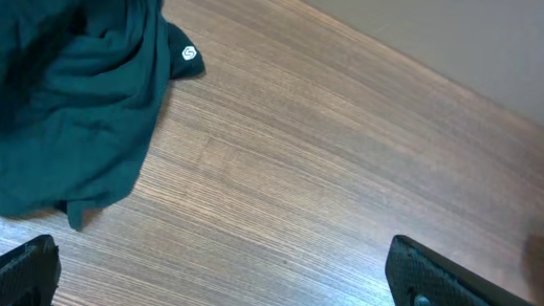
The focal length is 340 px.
Question: Give me the side offset to the dark fabric at column 38, row 58, measured from the fingertips. Give it in cm.
Answer: left: 18.0

Question: need to line the fingers up with the white logo, which way, left or right?
Answer: left

Question: How far does the TCP still need to travel forward to reach the level of the white logo (cm)?
Answer: 37.3

